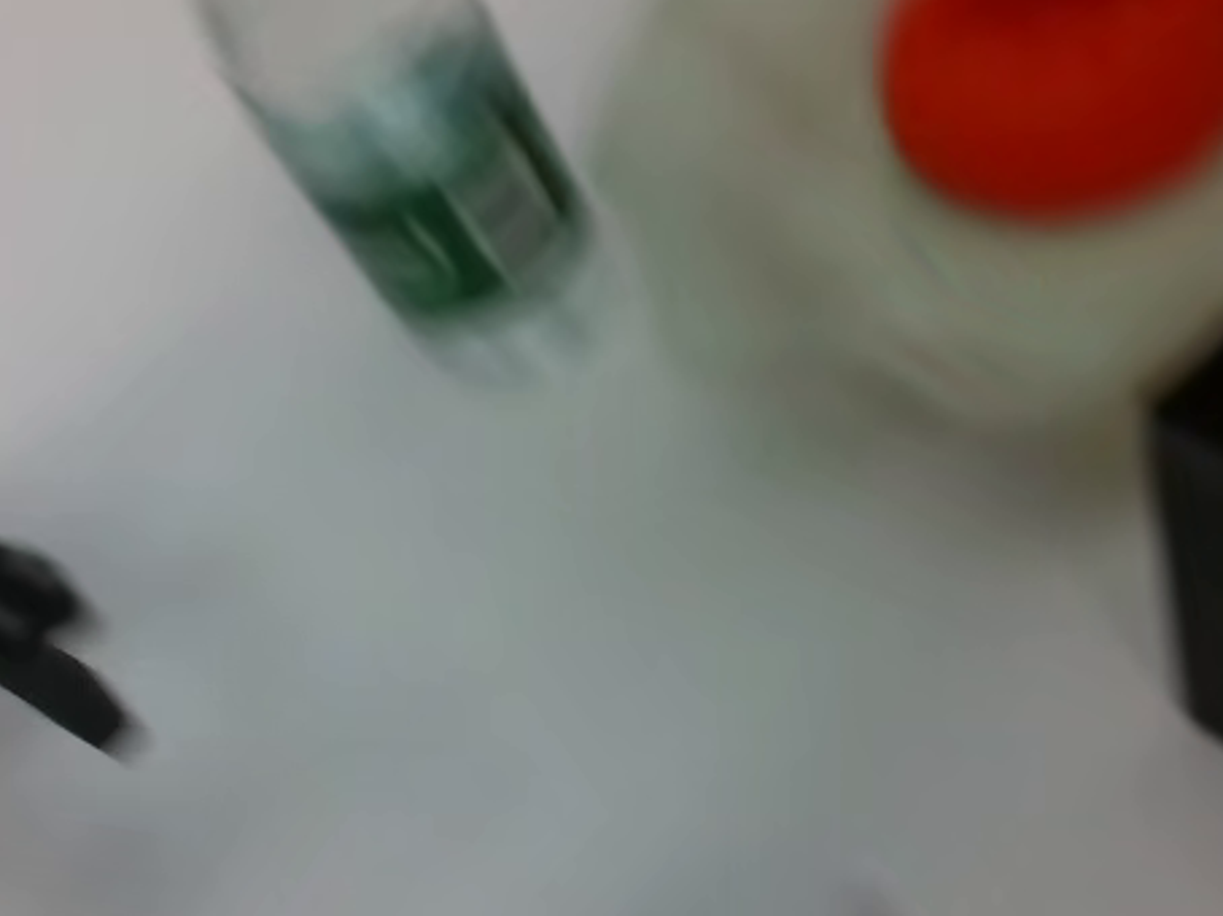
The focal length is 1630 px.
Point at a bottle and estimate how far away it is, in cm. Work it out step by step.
Pixel: (370, 66)
Edges: (296, 176), (508, 55)
Size in pixels = sqrt((508 - 296)^2 + (176 - 55)^2) = 244 px
True size ≈ 5.7 cm
Depth = focal length * true size / size in pixels = 1630 * 5.7 / 244 = 38.1 cm
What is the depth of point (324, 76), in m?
0.353
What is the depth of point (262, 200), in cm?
54.1
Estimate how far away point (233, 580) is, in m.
0.450
